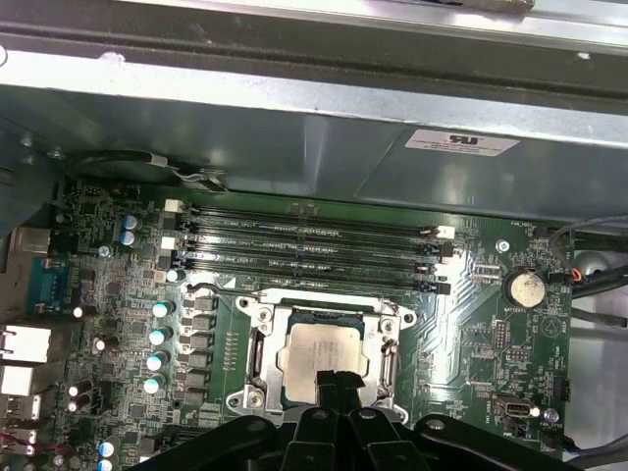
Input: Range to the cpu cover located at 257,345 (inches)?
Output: 8.5 in
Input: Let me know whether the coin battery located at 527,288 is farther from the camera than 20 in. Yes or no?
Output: no
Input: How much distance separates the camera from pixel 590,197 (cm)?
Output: 16.7 cm
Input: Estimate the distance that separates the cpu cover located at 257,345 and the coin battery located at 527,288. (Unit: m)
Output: 0.156 m
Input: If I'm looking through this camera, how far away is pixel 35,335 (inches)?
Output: 7.4 in
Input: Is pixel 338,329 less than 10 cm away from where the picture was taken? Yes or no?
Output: no
